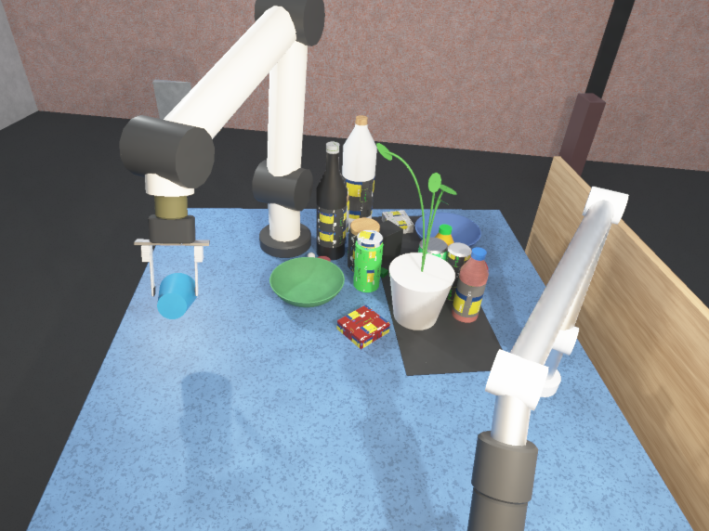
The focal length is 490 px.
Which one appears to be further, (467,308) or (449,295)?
(449,295)

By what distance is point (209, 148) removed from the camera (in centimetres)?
85.7

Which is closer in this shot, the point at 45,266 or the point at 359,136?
the point at 359,136

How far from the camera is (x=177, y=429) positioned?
85.1 cm

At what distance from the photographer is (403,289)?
3.287 ft

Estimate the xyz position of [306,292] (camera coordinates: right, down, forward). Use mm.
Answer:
(-114, 64, 1158)

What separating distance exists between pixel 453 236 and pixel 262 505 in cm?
88.1

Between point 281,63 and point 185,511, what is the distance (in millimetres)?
871

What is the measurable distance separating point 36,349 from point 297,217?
141.0cm

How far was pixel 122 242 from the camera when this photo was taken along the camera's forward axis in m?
2.589

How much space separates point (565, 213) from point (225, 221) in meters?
0.959

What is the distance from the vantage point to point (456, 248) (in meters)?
1.101

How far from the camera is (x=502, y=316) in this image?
3.707 feet

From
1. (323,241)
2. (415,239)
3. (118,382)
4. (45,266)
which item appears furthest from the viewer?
(45,266)

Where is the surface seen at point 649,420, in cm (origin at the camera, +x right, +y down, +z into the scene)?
(61.9, 32.7, 104.3)

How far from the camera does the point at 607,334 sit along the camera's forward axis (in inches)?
46.85

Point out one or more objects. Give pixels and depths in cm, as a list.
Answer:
- jar (368, 261): 111.3 cm
- bottle (331, 208): 118.3 cm
- bowl (307, 281): 119.1 cm
- cup (176, 295): 88.2 cm

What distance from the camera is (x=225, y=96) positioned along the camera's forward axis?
0.883 meters
